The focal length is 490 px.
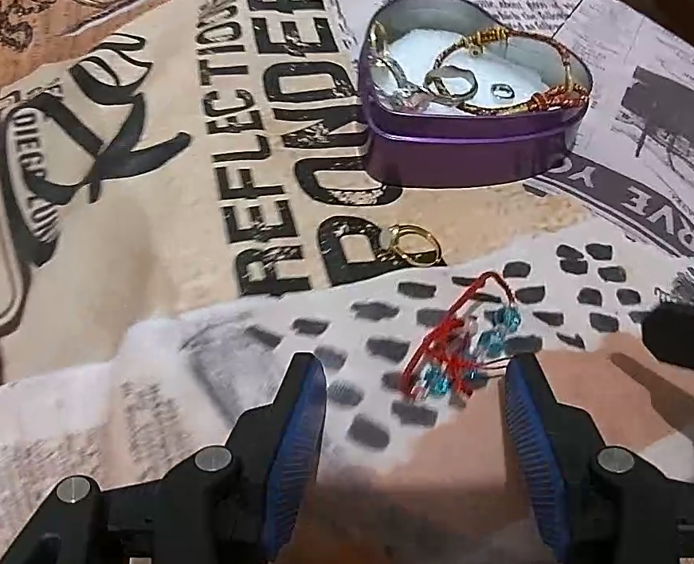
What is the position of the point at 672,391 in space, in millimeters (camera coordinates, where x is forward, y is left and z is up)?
(123, -98, -36)

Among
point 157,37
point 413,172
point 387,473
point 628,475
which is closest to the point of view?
point 628,475

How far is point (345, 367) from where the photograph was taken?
5.18 inches

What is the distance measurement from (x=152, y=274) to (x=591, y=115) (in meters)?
0.201

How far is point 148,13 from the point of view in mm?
269

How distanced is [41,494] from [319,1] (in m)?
0.249

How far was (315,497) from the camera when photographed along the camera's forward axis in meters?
0.109

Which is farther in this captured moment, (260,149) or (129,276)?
(260,149)

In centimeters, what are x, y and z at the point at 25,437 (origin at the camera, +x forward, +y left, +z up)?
(12.1, 10.0, -4.9)

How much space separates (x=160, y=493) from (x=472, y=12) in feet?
0.728

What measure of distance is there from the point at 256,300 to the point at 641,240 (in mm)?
141

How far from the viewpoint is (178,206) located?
154 millimetres

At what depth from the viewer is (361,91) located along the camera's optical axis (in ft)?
0.558

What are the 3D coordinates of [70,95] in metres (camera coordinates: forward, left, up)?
(0.210, 0.145, 0.090)

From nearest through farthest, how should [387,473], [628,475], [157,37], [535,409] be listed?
[628,475]
[535,409]
[387,473]
[157,37]

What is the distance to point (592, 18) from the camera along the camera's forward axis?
25.9cm

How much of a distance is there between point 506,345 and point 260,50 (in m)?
0.169

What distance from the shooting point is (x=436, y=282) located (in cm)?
15.2

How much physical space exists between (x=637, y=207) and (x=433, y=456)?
13.3 centimetres

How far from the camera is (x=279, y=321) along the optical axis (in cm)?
13.7

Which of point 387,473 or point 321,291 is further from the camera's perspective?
point 321,291

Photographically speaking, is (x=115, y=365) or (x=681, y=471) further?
(x=115, y=365)

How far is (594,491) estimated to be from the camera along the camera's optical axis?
6.6cm
